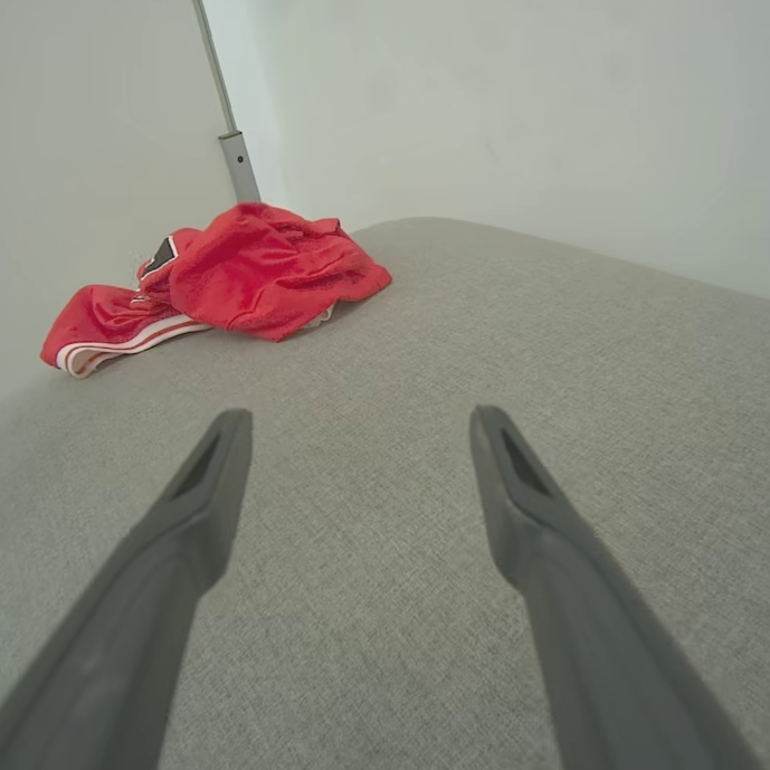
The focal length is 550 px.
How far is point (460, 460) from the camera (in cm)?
24.9
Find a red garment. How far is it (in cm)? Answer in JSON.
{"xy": [248, 276], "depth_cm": 39.3}
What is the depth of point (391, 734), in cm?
17.0
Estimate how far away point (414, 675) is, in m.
0.181
